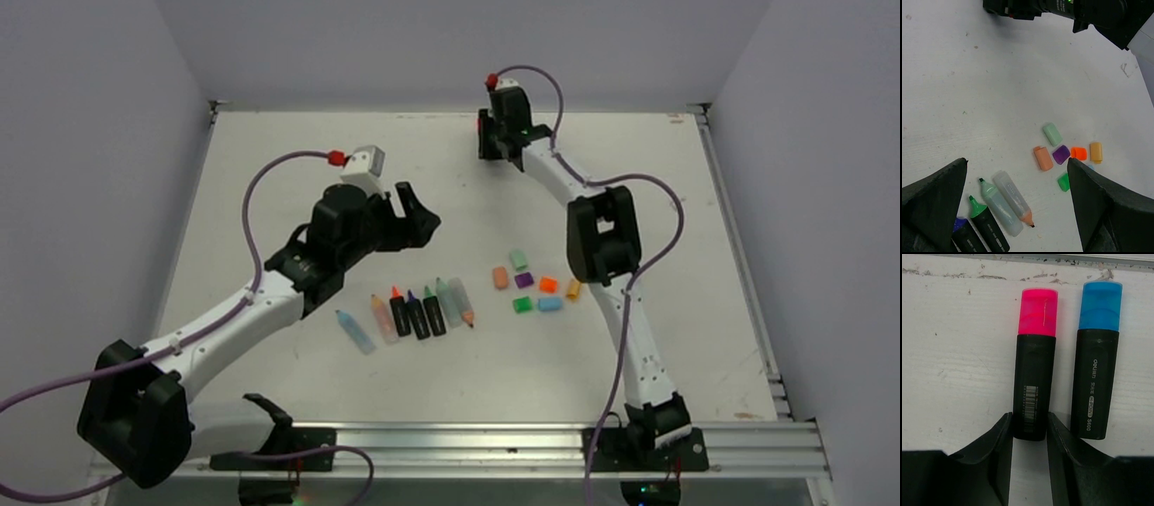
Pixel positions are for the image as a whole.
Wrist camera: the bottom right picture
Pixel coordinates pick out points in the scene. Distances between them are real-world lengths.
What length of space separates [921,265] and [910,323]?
0.05 metres

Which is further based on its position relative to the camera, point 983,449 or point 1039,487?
point 1039,487

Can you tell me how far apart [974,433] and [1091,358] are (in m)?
0.10

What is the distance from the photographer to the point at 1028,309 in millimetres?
140

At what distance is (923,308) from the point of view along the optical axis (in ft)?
0.56

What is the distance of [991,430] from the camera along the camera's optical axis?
10.5 centimetres

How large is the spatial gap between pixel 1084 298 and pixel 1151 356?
63mm

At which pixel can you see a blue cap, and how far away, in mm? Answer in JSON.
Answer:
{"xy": [1100, 305], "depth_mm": 135}

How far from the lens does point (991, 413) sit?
16.0 centimetres

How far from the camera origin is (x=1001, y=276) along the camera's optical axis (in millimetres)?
162

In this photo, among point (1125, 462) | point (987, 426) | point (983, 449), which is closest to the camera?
point (1125, 462)

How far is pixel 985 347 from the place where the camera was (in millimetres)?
162

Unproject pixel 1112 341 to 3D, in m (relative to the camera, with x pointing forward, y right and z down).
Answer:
(0.133, 0.055, -0.025)

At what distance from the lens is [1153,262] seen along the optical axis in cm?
15.3

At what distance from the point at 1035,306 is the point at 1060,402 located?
70 mm

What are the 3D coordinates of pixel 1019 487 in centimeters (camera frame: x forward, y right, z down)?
(15.5, -0.6, 8.2)

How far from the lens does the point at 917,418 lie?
0.553ft

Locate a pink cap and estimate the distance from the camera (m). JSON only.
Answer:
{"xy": [1038, 311], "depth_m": 0.138}

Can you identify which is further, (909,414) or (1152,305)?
(909,414)
